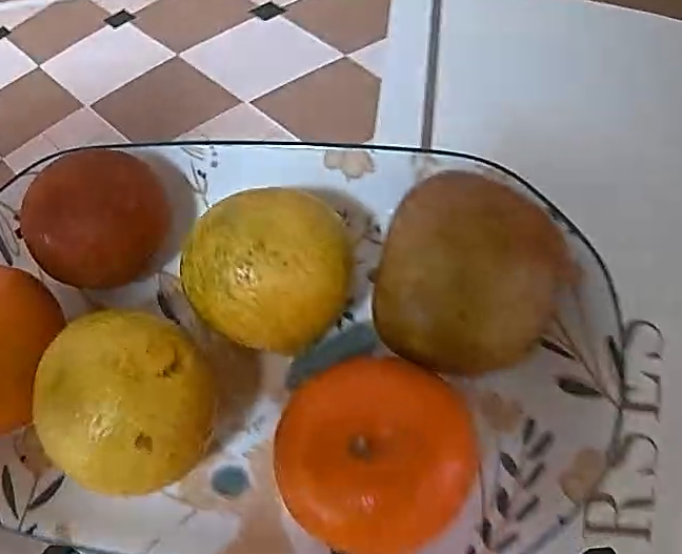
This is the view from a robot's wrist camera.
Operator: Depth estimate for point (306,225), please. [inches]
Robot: About 7.9 inches.
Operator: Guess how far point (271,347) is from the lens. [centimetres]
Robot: About 21.0 centimetres.
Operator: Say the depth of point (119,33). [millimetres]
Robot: About 321 millimetres.
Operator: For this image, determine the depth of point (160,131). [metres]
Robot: About 0.293 metres.
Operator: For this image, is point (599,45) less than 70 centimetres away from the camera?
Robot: Yes.
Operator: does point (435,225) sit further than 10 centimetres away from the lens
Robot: Yes.
